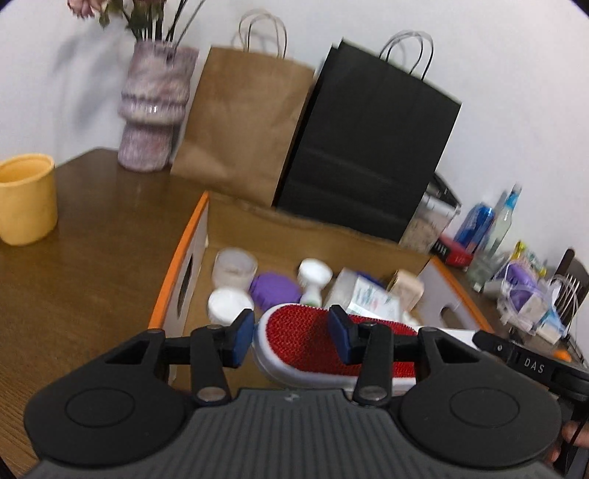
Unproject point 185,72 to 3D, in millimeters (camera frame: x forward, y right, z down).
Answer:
(379, -186, -301)

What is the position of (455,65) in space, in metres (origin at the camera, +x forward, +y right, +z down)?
(0.431, 0.360, -0.403)

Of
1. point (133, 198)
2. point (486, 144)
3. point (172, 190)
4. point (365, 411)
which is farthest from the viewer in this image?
point (486, 144)

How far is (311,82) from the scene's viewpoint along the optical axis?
0.420m

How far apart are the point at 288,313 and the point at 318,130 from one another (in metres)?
0.354

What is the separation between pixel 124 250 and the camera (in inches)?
10.49

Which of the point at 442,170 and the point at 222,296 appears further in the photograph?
the point at 442,170

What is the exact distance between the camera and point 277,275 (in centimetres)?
29.9

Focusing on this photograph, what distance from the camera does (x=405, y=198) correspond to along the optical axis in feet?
1.585

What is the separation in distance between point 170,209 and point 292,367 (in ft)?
1.059

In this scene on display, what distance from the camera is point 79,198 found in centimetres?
30.7

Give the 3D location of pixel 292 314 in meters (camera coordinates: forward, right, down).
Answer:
(0.158, -0.001, 0.040)

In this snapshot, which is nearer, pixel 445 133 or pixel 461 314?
pixel 461 314

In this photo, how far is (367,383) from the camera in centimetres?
6.5

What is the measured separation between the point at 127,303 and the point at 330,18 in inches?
22.55

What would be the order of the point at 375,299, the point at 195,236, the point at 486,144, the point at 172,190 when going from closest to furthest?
1. the point at 195,236
2. the point at 375,299
3. the point at 172,190
4. the point at 486,144

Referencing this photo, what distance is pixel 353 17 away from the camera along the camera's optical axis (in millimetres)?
391

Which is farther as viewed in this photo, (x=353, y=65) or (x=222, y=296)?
(x=353, y=65)

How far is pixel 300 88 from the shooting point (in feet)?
1.389

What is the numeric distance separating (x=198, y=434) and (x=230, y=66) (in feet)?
1.729

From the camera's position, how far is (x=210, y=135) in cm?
46.0

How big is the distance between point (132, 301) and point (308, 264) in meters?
0.207

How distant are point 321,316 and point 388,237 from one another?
15.97 inches
